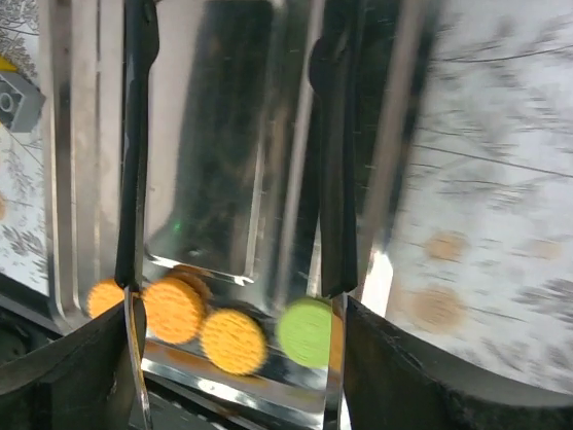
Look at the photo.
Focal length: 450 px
Query: Which side of the frame, left or right, is free of the grey block at (14,99)?
Result: Right.
Query: Between saying the grey block at (14,99) is on the photo's right and saying it is on the photo's left, which is the mistake, the first or the second?
Result: The first.
